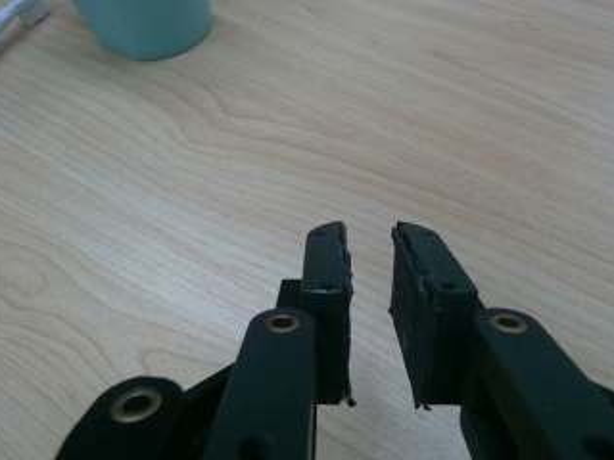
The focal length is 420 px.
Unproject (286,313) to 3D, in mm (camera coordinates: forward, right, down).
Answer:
(74, -3, 15)

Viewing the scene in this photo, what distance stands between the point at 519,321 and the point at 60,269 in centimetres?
17.5

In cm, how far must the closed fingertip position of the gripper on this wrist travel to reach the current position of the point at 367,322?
5.3

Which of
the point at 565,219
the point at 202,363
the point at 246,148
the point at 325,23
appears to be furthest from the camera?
the point at 325,23

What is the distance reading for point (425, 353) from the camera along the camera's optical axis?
7.6 centimetres

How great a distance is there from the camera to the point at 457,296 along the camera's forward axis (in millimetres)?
72

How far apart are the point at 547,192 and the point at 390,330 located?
0.333ft

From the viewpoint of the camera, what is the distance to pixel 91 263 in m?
0.178

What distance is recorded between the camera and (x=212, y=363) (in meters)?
0.152

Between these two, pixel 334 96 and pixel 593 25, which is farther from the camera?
pixel 593 25

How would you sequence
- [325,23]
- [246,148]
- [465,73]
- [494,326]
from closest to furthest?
[494,326]
[246,148]
[465,73]
[325,23]

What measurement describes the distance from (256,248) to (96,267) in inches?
2.57

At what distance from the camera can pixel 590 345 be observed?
14.6 cm

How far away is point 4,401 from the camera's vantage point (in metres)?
0.149

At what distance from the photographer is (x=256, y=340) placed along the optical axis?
67 mm

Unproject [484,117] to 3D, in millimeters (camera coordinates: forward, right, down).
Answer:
(213, 93, -59)

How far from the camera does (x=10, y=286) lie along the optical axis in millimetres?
174

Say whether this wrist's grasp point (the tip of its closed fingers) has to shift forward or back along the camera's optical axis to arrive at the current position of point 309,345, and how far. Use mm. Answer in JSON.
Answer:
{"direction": "back", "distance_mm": 47}

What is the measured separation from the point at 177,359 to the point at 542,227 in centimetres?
15.7

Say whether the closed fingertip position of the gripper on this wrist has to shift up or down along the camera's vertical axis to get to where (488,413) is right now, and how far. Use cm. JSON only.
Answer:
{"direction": "down", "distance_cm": 2.3}

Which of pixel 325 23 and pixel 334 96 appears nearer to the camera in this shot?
pixel 334 96

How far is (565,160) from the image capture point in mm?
194

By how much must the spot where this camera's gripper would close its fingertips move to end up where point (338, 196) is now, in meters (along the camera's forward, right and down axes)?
(0.078, -0.001, -0.022)

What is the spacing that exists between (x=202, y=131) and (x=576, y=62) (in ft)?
0.716

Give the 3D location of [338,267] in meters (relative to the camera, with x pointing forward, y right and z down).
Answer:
(0.084, 0.006, 0.008)

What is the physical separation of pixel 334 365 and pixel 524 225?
13.4 cm

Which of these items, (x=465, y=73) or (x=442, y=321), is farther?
(x=465, y=73)
